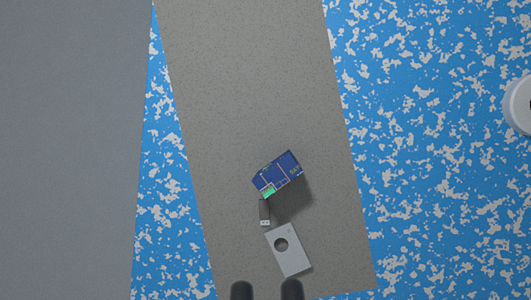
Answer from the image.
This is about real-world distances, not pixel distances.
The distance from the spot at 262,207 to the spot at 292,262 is 93 mm.
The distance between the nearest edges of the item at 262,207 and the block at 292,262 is 5 mm.
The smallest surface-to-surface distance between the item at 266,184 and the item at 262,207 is 17 mm.
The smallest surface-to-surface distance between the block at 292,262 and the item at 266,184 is 58 mm.
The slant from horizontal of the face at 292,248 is 0 deg.
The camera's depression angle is 85 deg.
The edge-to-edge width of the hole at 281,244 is 22 mm.
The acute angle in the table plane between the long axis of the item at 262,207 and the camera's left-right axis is 86 deg.
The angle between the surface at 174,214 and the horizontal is 0 deg.
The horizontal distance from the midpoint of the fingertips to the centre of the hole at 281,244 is 121 mm.
